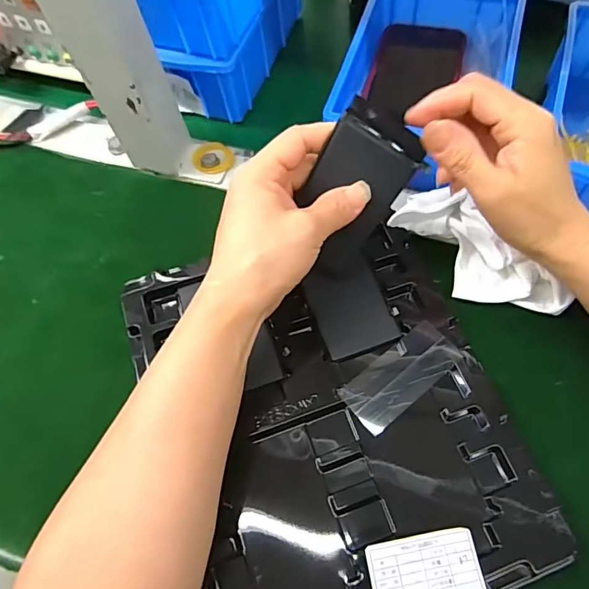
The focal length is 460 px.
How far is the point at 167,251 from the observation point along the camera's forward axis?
400 mm

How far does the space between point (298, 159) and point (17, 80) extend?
358mm

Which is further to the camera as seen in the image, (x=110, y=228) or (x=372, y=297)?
(x=110, y=228)

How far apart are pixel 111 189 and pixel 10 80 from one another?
0.167m

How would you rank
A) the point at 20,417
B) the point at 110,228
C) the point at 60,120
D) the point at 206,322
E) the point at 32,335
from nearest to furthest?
the point at 206,322, the point at 20,417, the point at 32,335, the point at 110,228, the point at 60,120

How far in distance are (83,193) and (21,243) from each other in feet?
0.211

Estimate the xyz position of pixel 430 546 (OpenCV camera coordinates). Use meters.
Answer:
(0.077, 0.142, 0.239)

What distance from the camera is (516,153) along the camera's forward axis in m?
0.246

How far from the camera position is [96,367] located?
34.2 centimetres

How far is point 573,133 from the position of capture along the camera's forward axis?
0.401m

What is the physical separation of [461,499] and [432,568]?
4.4cm

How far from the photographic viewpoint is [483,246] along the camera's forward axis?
0.325 metres

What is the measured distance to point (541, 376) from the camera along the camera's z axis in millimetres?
296

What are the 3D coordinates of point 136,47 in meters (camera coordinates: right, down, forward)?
(-0.105, -0.168, 0.343)

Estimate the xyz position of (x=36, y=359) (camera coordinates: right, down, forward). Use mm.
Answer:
(-183, 49, 349)

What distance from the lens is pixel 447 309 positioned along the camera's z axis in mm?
318

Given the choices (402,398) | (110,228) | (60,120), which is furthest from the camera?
(60,120)

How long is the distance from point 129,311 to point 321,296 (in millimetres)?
137

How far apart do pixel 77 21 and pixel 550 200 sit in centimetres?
30.9

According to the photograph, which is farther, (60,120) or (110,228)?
(60,120)

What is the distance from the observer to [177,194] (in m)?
0.423

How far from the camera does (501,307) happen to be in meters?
0.320

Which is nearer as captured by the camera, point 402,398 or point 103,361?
point 402,398
